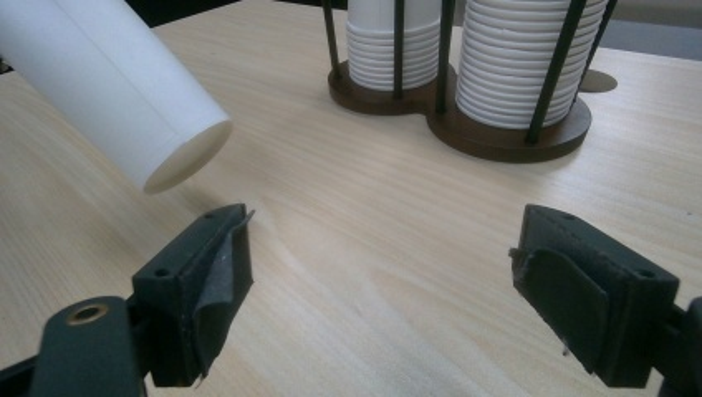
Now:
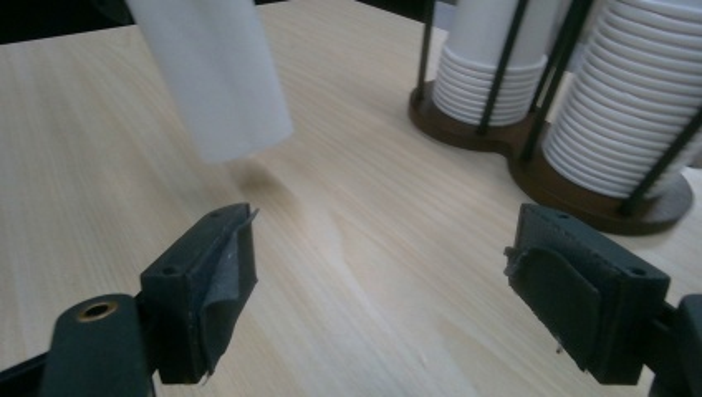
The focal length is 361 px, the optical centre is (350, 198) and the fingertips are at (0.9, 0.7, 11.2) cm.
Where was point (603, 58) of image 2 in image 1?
[480, 2]
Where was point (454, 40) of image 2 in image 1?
[353, 14]
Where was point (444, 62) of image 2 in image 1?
[350, 36]
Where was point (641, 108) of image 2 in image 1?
[519, 40]
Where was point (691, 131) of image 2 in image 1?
[562, 56]
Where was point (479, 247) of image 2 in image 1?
[406, 199]
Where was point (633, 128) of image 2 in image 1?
[518, 60]
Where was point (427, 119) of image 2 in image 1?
[348, 95]
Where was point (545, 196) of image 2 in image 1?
[463, 141]
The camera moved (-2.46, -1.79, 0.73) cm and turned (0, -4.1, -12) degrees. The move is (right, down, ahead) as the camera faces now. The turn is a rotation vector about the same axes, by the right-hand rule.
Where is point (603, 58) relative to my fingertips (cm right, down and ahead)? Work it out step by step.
Same point in image 1: (480, 2)
Lens distortion: small
With the camera's turn undone = (480, 2) rotated by (0, 4.1, 12) degrees = (550, 31)
Shift in x = 550 - 603 = -53 px
Pixels from centre = 550 - 350 = 200 px
Depth = (focal length × move right - pixels from centre × move ahead) / shift = (361 × (-2.46) - 200 × 0.73) / (-53) = (-888.06 - 146) / (-53) = -1034.06 / (-53) = 19.5 cm
Right of the camera ≈ 13.9 cm
Down from the camera ≈ -7.6 cm
From the fingertips = (right, down, depth) - fingertips = (13.9, -7.6, 19.5) - (0.9, 0.7, 11.2) = (13.0, -8.3, 8.3) cm
Between the fingers? no
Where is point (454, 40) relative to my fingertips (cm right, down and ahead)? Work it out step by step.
Same point in image 1: (353, 14)
Lens distortion: small
With the camera's turn undone = (353, 14) rotated by (0, 4.1, 12) degrees = (417, 20)
Shift in x = 417 - 454 = -37 px
Pixels from centre = 417 - 350 = 67 px
Depth = (focal length × move right - pixels from centre × move ahead) / shift = (361 × (-2.46) - 67 × 0.73) / (-37) = (-888.06 - 48.91) / (-37) = -936.97 / (-37) = 25.3 cm
Right of the camera = (x - centre x) × depth / focal length = (454 - 350) × 25.3 / 361 = 7.3 cm
Down from the camera = (y - centre y) × depth / focal length = (40 - 198) × 25.3 / 361 = -11.1 cm
From the fingertips = (right, down, depth) - fingertips = (7.3, -11.1, 25.3) - (0.9, 0.7, 11.2) = (6.4, -11.8, 14.1) cm
Between the fingers? no
